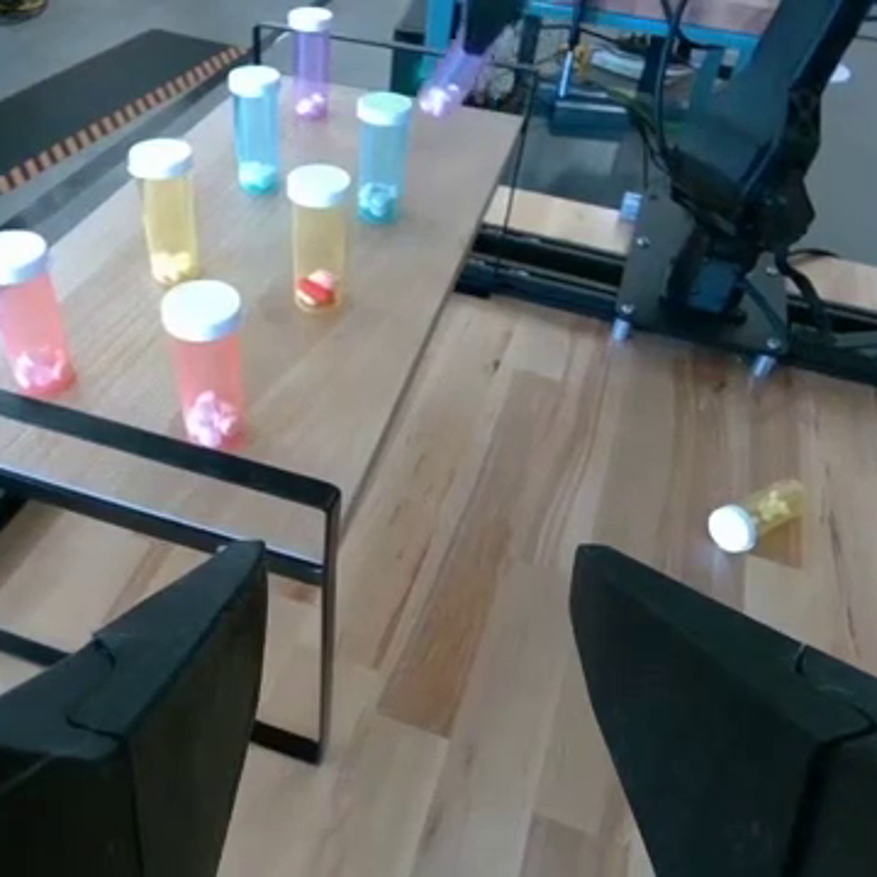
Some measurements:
Prompt: The white cap seen at (198,308) — depth?
Response: About 10.3 inches

Prompt: What would you say the width of the white cap seen at (198,308) is?
Response: About 1.0 inches

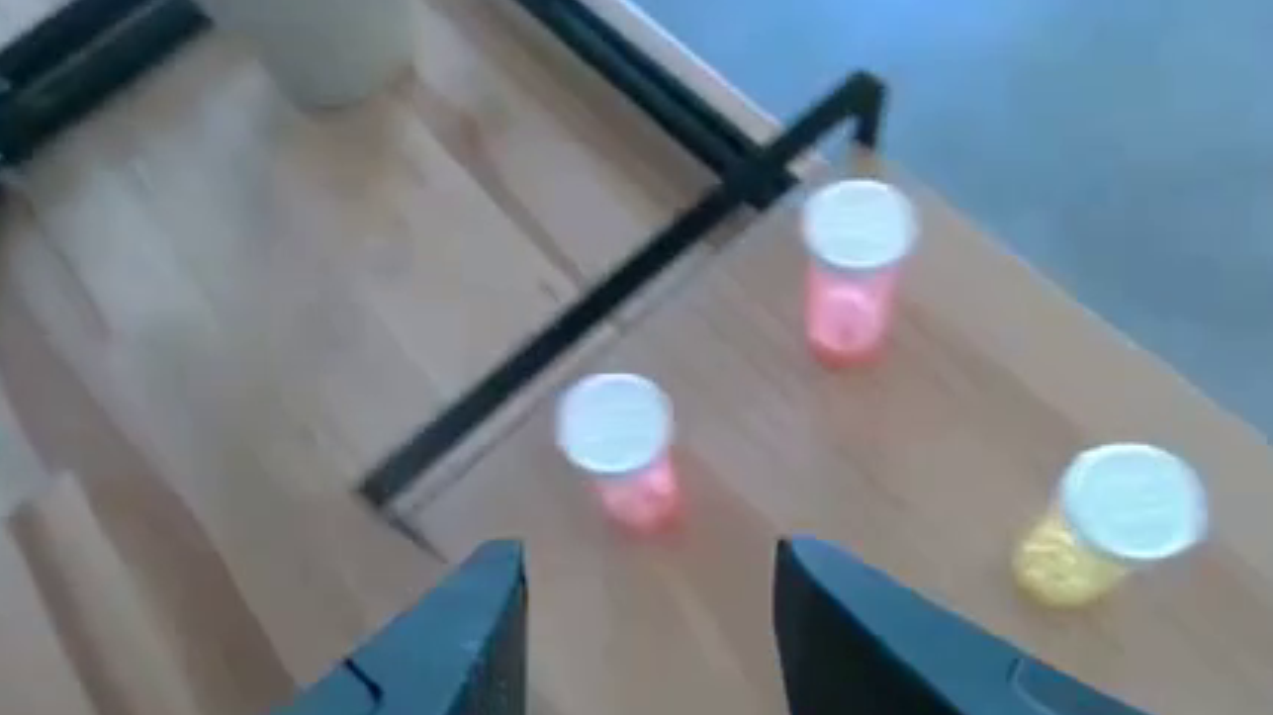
Prompt: The white-capped yellow bottle seen at (1126,517) — depth?
Response: About 8.0 inches

Prompt: What would you say the width of the white-capped red-pink medicine bottle seen at (856,218) is?
Response: About 0.9 inches

